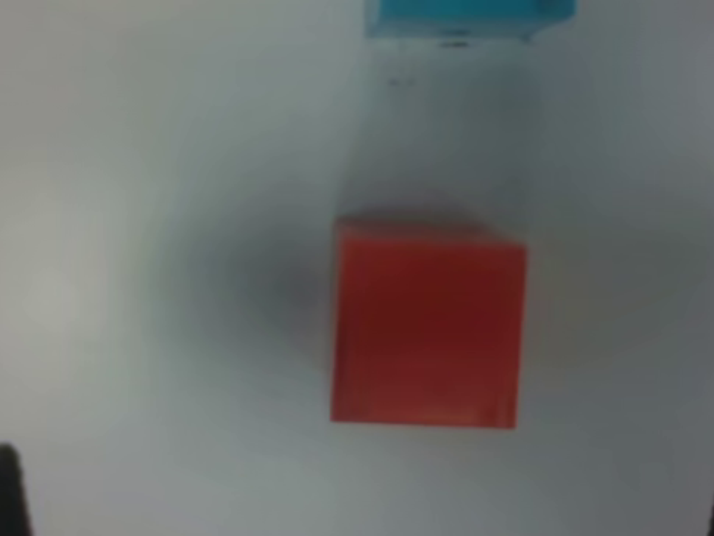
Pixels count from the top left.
The red block seen at (429, 324) and point (326, 37) sit about 7.3cm from each other.
Seen from the camera, the red block seen at (429, 324) lies at a depth of 17.9cm.
Point (77, 451) is at a depth of 20.9cm.
In camera coordinates, point (545, 392) has a depth of 21.6cm.
The depth of point (40, 183) is 20.4cm.
The Euclidean distance from point (106, 6) to point (40, 183) measures 4.3cm.
From point (545, 392) to point (77, 451) it is 11.3cm.
Relative to the camera, point (645, 276) sits at a depth of 21.5cm.
